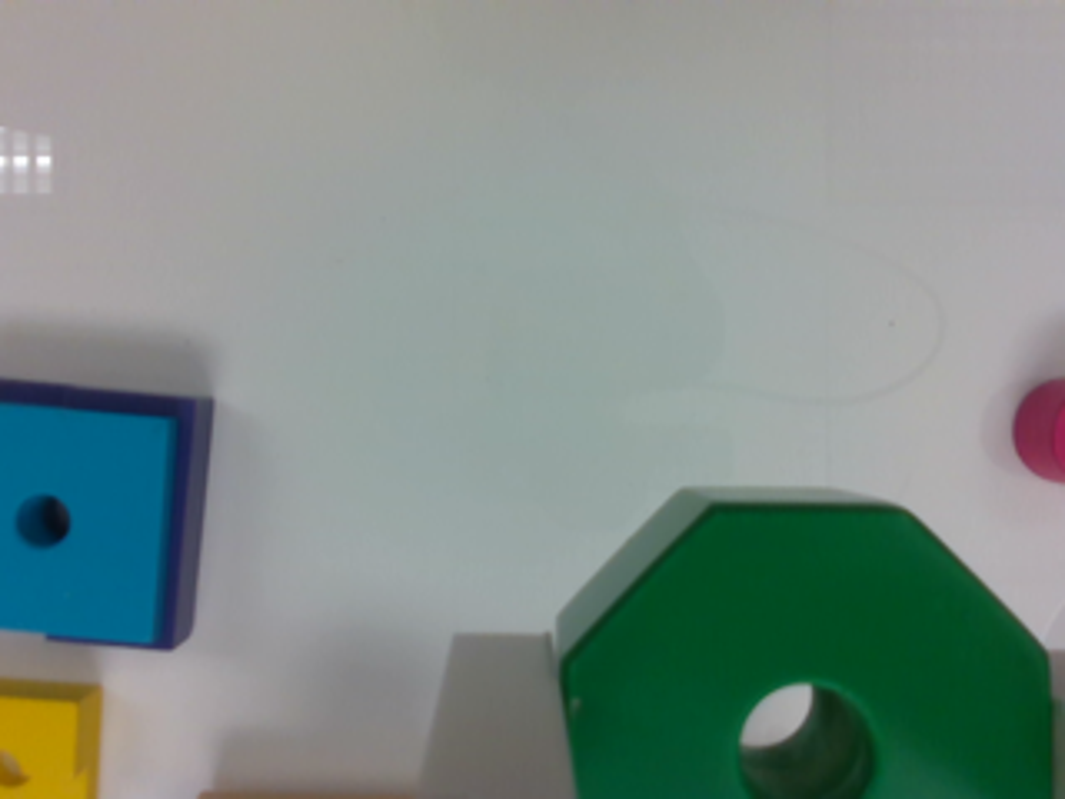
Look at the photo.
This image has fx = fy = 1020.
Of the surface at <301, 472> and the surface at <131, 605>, the surface at <131, 605> is higher.
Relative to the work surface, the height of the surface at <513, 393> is 0 cm.
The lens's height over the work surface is 33 cm.
